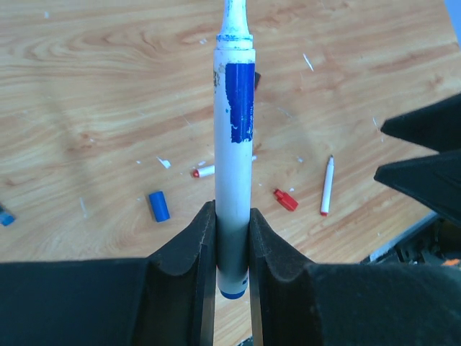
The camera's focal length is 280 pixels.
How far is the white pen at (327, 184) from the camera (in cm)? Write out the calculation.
Real size: about 8.6 cm
Opposite edges: (323, 215), (332, 155)
Size in the image = sqrt((332 - 323)^2 + (215 - 155)^2) = 61 px
Distance = focal length * real size / size in the image = 280 * 8.6 / 61 = 39.5 cm
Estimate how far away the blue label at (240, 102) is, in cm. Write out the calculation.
Real size: about 2.6 cm
Opposite edges: (240, 63), (240, 142)
Size in the image = 142 - 63 = 79 px
Distance = focal length * real size / size in the image = 280 * 2.6 / 79 = 9.2 cm
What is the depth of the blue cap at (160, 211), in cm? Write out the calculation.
Real size: about 3.1 cm
Opposite edges: (154, 193), (164, 221)
Size in the image = sqrt((164 - 154)^2 + (221 - 193)^2) = 30 px
Distance = focal length * real size / size in the image = 280 * 3.1 / 30 = 28.9 cm
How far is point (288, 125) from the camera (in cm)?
38.0
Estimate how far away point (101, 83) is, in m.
0.30
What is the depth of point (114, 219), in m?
0.29
